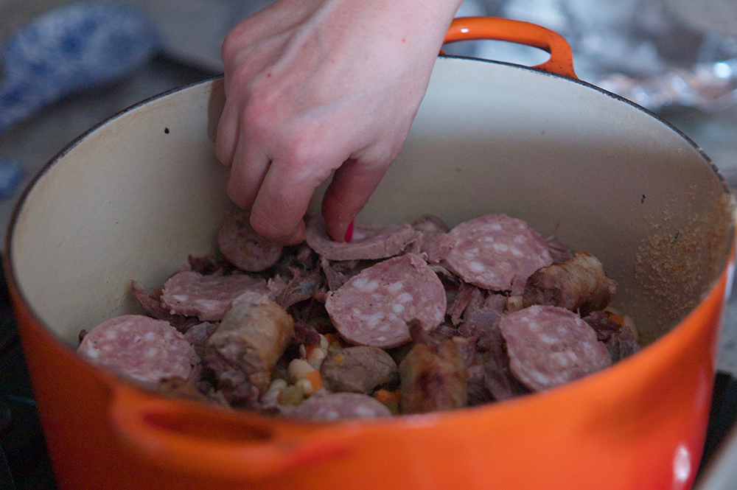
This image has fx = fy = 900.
1. What's the distance from my viewpoint to the spot at pixel (x=326, y=159)?
1: 288 millimeters 2: 202 millimeters 3: 412 millimeters 4: 588 millimeters
3
2. distance camera the salami slice @ (x=138, y=348)
1: 710 millimeters 2: 424 millimeters
2
3. Estimate the distance from the camera to the sliced sausage @ (x=387, y=302).
1: 459 millimeters 2: 1253 millimeters 3: 759 millimeters
1
